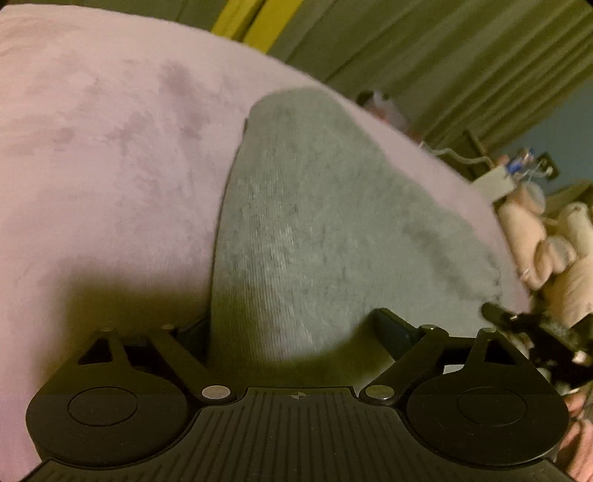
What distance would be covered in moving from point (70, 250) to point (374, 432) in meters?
0.154

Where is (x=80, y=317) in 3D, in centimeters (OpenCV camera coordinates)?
(-11.1, 3.7, 9.8)

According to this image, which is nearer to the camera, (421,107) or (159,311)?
(159,311)

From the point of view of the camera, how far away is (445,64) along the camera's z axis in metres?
0.975

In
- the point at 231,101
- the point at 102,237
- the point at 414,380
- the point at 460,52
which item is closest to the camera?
the point at 414,380

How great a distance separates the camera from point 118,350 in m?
0.068

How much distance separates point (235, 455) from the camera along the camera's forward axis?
0.040 m

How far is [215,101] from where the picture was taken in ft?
0.690

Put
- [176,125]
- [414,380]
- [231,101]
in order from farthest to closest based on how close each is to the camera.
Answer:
[231,101] > [176,125] > [414,380]

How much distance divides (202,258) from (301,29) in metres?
0.982

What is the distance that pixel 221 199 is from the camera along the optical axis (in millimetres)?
175

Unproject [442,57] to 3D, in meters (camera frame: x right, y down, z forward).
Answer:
(0.620, -0.847, 0.946)

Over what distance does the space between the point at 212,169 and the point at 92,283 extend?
111mm

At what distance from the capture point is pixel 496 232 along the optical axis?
575mm

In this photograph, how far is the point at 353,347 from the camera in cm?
14.2

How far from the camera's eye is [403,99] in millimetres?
1163

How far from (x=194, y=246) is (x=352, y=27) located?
1.095m

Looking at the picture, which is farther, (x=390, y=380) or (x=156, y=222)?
(x=156, y=222)

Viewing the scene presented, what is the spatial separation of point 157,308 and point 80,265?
4.9 cm

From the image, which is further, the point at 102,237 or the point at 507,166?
the point at 507,166

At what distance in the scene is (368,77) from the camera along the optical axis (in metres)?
1.056

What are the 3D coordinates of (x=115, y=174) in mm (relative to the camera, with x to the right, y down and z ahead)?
(-117, -41, 136)

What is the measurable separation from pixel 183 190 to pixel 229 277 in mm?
70
